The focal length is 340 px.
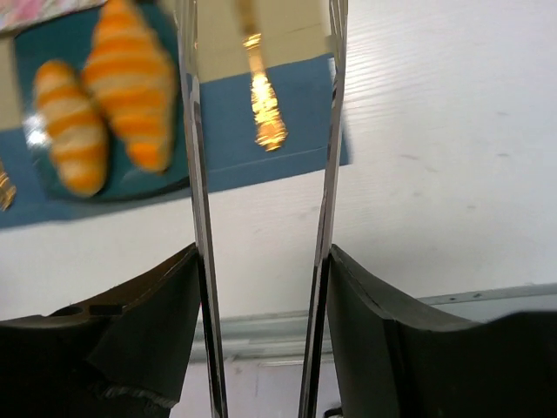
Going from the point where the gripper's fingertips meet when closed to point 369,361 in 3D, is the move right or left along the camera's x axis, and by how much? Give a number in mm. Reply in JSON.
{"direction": "right", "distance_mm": 27}

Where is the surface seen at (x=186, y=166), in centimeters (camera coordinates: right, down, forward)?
(-9.1, -4.7, 33.8)

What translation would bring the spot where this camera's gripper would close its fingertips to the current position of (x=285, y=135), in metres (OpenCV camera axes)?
(0.013, -0.094, 0.187)

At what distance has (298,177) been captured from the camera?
343mm

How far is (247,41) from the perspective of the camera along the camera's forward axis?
0.33 m

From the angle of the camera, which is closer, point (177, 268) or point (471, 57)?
point (177, 268)

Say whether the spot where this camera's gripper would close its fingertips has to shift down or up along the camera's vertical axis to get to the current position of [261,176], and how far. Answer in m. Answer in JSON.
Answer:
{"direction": "up", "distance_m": 0.055}

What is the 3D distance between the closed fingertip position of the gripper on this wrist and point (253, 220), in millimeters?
209

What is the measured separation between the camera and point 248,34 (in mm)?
326

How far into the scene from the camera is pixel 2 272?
415mm

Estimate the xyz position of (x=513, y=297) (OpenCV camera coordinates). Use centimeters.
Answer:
(23.0, 8.1, 33.0)

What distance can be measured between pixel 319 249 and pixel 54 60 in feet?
1.08

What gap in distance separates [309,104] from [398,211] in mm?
135

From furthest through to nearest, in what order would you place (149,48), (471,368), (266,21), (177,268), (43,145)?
(43,145)
(266,21)
(149,48)
(177,268)
(471,368)

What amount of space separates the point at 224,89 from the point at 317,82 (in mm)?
91

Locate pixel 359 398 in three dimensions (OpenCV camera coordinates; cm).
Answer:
(2.1, 4.8, 8.8)

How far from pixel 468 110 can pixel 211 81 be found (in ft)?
0.80

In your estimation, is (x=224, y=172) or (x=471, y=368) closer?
(x=471, y=368)

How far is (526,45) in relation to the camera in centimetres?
29.4

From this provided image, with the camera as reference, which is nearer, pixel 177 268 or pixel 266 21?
pixel 177 268

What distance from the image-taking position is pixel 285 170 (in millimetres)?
343

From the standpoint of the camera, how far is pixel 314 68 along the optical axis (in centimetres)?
32.1

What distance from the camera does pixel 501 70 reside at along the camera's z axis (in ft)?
0.98

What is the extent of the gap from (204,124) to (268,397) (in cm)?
30.6

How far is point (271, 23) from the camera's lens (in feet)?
1.05

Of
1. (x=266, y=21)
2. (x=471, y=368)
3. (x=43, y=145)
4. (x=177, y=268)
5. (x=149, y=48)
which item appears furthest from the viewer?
(x=43, y=145)

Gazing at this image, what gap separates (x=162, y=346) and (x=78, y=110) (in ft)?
1.00
